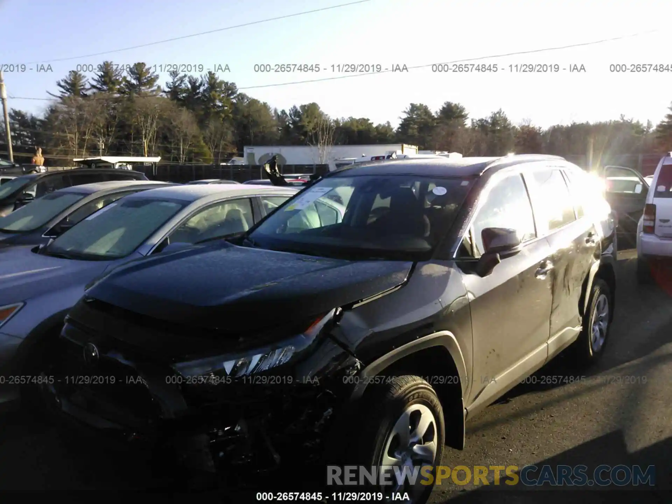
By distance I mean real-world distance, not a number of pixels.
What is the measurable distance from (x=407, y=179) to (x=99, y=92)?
59.9 m

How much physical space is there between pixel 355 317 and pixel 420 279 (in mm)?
522

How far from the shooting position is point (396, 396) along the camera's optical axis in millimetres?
2525

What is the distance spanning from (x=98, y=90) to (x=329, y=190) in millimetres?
63780

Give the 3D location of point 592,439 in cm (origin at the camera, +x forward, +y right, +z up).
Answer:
(371, 171, -125)

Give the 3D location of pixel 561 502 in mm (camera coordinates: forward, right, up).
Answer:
(3043, 1237, -1375)

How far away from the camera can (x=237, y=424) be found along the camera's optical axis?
2.24 meters

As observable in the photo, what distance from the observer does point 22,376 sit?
3590mm

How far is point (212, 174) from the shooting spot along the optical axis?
47750 mm

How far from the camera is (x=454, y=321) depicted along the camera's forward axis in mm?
2885

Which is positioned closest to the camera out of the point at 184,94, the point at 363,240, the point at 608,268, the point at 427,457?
the point at 427,457

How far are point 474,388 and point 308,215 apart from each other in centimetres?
167

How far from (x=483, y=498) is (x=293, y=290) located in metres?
1.65

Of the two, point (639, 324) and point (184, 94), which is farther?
point (184, 94)

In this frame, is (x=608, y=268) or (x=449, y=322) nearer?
(x=449, y=322)

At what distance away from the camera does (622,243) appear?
11.9 metres

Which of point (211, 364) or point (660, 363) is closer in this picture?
point (211, 364)

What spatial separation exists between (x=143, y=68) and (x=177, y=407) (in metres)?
63.8

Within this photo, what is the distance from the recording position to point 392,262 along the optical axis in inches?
119

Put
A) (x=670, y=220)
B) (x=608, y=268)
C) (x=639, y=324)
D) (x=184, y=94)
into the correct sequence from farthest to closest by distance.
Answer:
(x=184, y=94) → (x=670, y=220) → (x=639, y=324) → (x=608, y=268)

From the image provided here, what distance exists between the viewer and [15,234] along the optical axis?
638 cm

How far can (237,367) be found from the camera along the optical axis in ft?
7.52

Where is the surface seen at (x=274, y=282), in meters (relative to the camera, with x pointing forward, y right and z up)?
(2.67, -0.30, -0.15)
